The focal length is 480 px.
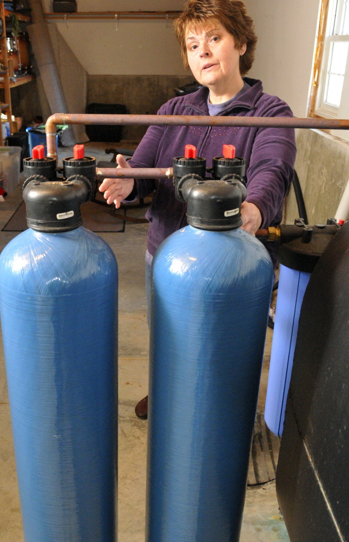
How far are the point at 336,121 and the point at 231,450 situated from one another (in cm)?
78

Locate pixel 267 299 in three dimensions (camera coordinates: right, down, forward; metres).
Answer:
(0.18, 0.05, 0.91)

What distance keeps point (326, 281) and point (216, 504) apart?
520 millimetres

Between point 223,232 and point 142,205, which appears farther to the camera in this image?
point 142,205

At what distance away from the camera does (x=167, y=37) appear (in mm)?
9249

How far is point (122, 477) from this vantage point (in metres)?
1.78

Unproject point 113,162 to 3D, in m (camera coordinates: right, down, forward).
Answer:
(-0.64, -1.13, 5.04)

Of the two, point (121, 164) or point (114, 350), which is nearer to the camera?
point (114, 350)

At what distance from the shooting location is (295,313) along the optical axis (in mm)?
1277

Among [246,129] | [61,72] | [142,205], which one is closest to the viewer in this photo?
[246,129]

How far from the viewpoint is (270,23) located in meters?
4.40

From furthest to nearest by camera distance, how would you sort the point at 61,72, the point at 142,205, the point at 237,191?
the point at 61,72
the point at 142,205
the point at 237,191

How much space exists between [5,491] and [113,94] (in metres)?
8.95

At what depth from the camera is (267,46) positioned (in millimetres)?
4592

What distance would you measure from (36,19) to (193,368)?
9.42m

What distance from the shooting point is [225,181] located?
0.88 m

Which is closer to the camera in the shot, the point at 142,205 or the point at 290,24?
the point at 290,24

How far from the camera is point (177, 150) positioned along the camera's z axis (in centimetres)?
152

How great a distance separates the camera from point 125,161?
1.22 meters

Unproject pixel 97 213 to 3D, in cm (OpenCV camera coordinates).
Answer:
(-79, -59, 494)

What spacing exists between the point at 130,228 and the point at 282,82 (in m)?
1.84

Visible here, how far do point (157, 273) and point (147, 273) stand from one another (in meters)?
0.80

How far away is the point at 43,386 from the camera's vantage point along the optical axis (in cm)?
89
